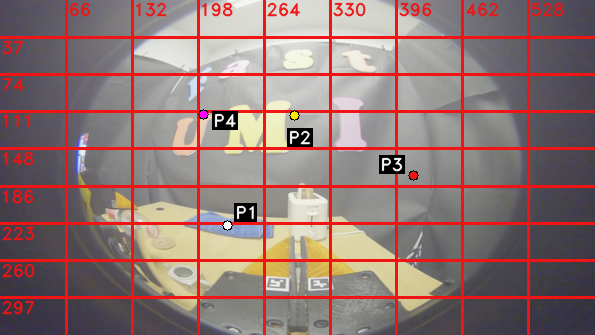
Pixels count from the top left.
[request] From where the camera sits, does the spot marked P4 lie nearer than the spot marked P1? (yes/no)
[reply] no
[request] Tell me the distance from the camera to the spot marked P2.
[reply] around 68.9 centimetres
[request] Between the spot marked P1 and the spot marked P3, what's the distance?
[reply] around 87.7 centimetres
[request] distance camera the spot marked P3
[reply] around 57.3 centimetres
